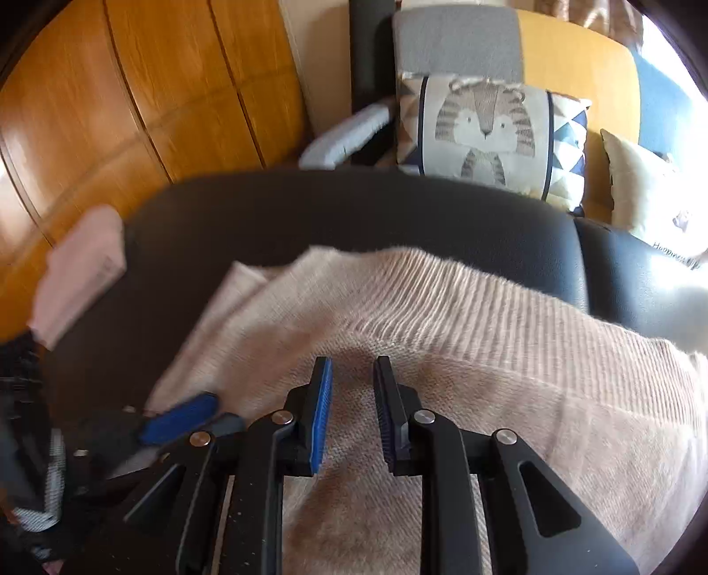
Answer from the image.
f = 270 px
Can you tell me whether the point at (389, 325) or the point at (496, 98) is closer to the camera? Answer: the point at (389, 325)
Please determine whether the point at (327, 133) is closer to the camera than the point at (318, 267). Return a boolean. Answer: False
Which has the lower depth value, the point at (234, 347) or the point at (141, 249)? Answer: the point at (234, 347)
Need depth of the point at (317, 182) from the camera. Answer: Roughly 13.0 inches.
